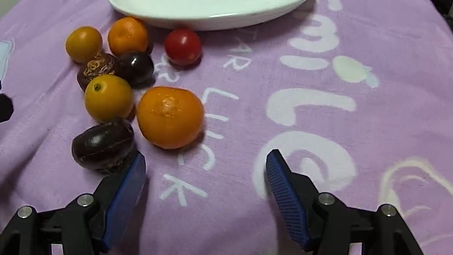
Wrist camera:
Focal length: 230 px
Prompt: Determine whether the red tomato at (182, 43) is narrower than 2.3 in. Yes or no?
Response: Yes.

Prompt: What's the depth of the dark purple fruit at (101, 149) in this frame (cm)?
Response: 11.4 cm.

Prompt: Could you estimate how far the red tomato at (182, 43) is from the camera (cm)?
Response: 17.1 cm.

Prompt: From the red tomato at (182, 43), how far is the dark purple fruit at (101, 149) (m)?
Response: 0.098 m.

